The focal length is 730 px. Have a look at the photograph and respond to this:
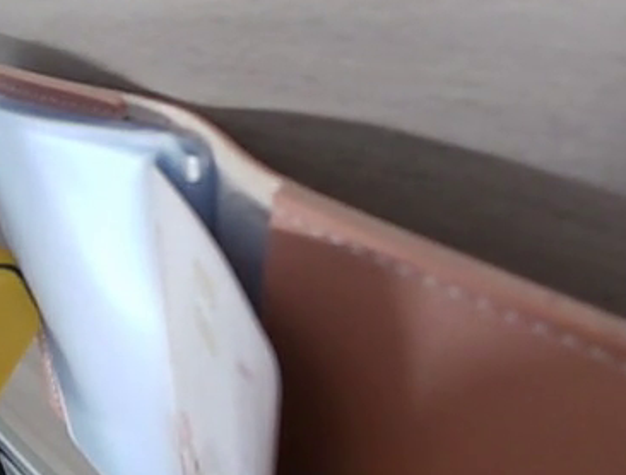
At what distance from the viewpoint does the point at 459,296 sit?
2.65 inches

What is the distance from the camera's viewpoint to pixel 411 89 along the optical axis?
75mm

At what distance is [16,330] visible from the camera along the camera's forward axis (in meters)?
0.145

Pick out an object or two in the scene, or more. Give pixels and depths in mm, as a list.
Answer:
- pink cover [478, 410]: 69 mm

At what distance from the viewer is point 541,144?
0.067m

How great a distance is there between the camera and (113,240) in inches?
4.53

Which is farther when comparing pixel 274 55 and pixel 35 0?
pixel 35 0

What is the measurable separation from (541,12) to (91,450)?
147 mm

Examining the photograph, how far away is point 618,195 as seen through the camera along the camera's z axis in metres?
0.063

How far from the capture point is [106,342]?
132mm

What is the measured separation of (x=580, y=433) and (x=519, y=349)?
0.010 m

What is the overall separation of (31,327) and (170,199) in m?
0.069

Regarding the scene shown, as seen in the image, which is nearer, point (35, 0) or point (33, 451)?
point (35, 0)

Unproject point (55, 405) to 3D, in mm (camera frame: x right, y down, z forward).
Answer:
(-71, 48, 188)

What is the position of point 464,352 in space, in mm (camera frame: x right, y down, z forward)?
(15, 11, 69)

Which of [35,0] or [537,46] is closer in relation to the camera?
[537,46]

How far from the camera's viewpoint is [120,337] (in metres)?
0.127
